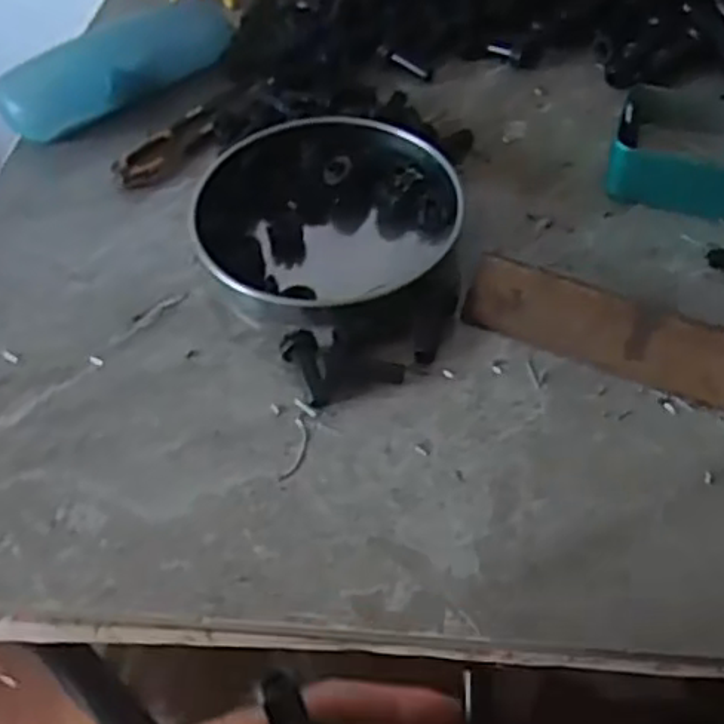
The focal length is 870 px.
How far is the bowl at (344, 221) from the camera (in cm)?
47.3
